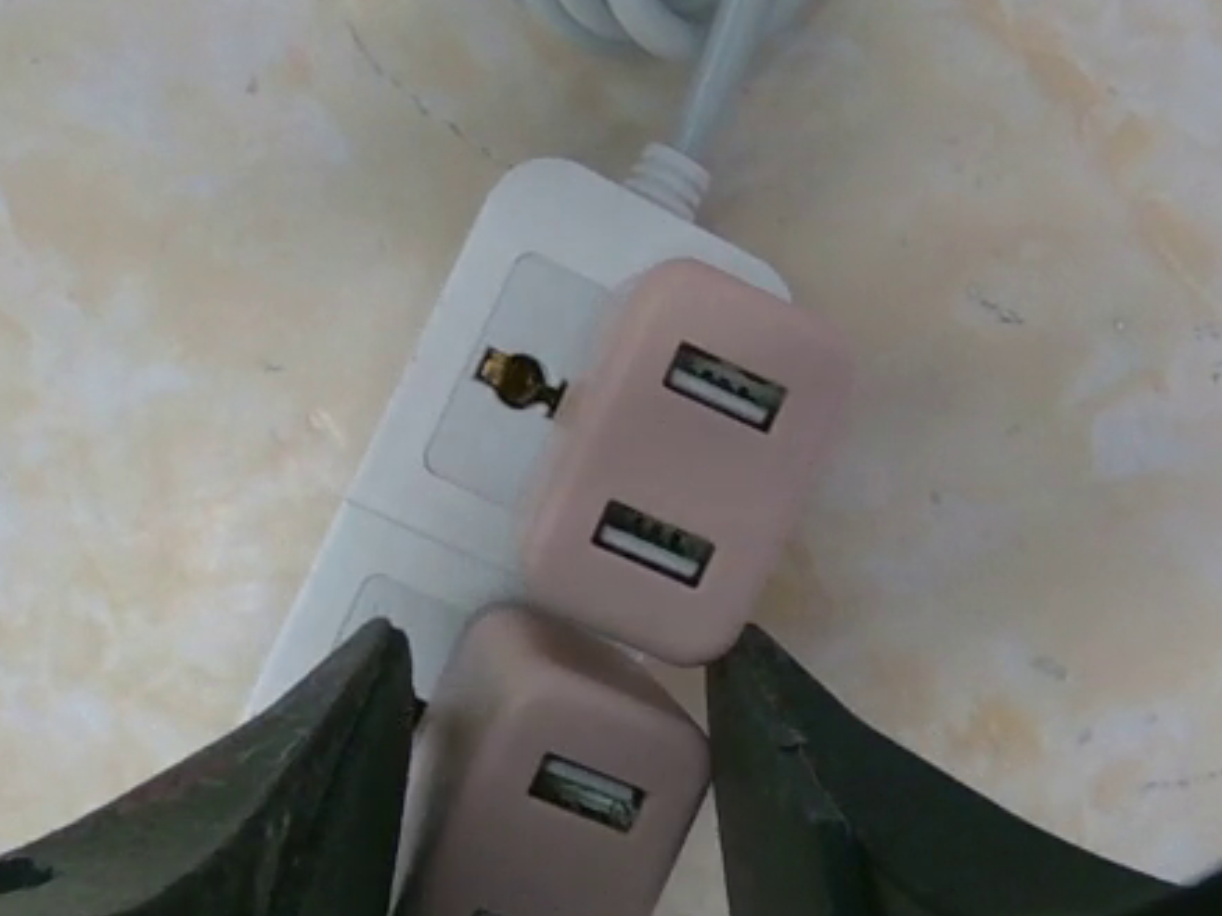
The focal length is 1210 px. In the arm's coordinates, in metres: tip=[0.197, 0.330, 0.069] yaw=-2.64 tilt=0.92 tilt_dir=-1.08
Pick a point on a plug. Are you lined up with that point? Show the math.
Plug: pixel (569, 769)
Where the gripper would land if it went straight down: (567, 639)
Gap right in the picture ~ 0.000 m
Gap up in the picture ~ -0.011 m
Picture right, in the arm's axes = (cos(yaw), sin(yaw)) = (cos(-2.64), sin(-2.64)) = (-0.877, -0.481)
Picture up, in the arm's axes = (-sin(yaw), cos(yaw)) = (0.481, -0.877)
Move = gap right * picture right + gap up * picture up = 0.000 * (-0.877, -0.481) + (-0.011) * (0.481, -0.877) = (-0.005, 0.010) m
Target = tip + move = (0.197, 0.330) + (-0.005, 0.010) = (0.192, 0.340) m
Length of the move = sqrt((-0.005)**2 + 0.010**2) = 0.011 m
Lined up (within 0.02 m)? 0.011 < 0.02, so yes
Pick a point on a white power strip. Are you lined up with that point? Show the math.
White power strip: pixel (413, 563)
Where the gripper would land if it went straight down: (567, 639)
Gap right in the picture ~ -0.022 m
Gap up in the picture ~ 0.009 m
Picture right, in the arm's axes = (cos(yaw), sin(yaw)) = (cos(-2.64), sin(-2.64)) = (-0.877, -0.481)
Picture up, in the arm's axes = (-sin(yaw), cos(yaw)) = (0.481, -0.877)
Move = gap right * picture right + gap up * picture up = -0.022 * (-0.877, -0.481) + 0.009 * (0.481, -0.877) = (0.024, 0.003) m
Target = tip + move = (0.197, 0.330) + (0.024, 0.003) = (0.221, 0.333) m
Length of the move = sqrt(0.024**2 + 0.003**2) = 0.024 m
Lined up (within 0.02 m)? 0.024 >= 0.02, so no
